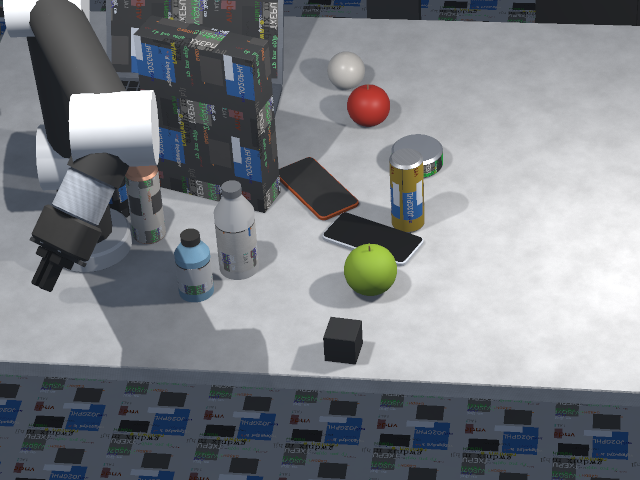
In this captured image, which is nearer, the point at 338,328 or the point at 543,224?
the point at 338,328

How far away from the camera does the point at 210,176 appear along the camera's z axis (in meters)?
3.354

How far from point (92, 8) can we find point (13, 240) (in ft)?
6.327

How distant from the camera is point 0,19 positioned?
16.905 ft

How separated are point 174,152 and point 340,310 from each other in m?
0.416

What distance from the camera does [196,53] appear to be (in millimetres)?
3204

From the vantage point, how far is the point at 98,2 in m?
5.190

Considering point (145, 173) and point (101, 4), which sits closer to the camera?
point (145, 173)

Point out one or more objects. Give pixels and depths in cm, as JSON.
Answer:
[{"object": "box", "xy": [211, 109], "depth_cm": 326.3}, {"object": "phone", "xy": [372, 232], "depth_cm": 328.8}]

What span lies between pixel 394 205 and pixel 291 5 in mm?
1947

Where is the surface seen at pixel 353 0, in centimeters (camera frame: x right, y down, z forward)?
(8.3, -59.4, 513.7)

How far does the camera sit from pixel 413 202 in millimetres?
3254

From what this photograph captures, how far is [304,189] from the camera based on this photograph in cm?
338.3

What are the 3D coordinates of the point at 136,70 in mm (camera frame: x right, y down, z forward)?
(-323, -299, 3646)

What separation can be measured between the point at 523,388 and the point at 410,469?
0.900 meters

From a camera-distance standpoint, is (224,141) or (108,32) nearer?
(224,141)

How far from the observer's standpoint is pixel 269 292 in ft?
10.498

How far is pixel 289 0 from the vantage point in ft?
16.902
